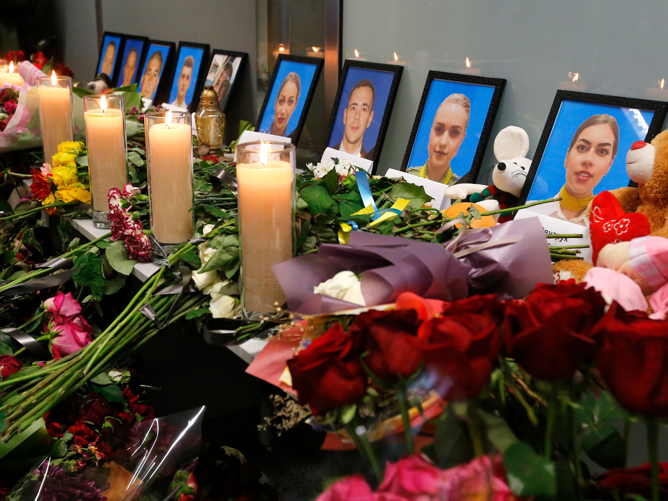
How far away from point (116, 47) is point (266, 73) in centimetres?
149

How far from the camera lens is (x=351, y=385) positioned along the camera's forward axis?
1.48 feet

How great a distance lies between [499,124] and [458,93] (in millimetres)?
133

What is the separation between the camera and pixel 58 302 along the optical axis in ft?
3.30

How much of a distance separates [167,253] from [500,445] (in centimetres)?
67

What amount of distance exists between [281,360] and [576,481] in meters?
0.30

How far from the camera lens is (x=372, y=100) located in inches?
68.3

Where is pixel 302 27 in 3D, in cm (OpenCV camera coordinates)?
(-10, -75, 203)

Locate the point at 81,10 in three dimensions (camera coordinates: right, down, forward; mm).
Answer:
(-1618, -1540, 3854)

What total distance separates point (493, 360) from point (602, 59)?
0.93 meters

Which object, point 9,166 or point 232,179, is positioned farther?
point 9,166

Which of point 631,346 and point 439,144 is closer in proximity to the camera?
point 631,346

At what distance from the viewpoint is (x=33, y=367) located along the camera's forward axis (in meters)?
0.88

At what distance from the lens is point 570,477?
1.49 feet

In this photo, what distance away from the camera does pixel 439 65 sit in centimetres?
155

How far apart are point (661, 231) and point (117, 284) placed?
0.82 meters

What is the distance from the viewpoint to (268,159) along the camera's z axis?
712 mm

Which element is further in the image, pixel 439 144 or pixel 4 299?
pixel 439 144

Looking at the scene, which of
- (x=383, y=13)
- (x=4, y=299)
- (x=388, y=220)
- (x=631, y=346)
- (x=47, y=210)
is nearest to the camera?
(x=631, y=346)

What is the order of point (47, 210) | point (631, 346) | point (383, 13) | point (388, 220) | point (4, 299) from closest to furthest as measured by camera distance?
1. point (631, 346)
2. point (388, 220)
3. point (4, 299)
4. point (47, 210)
5. point (383, 13)

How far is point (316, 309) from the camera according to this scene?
2.09 ft

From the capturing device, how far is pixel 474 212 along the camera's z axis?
2.58 ft

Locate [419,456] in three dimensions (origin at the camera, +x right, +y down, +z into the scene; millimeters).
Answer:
(63, 151, 447)
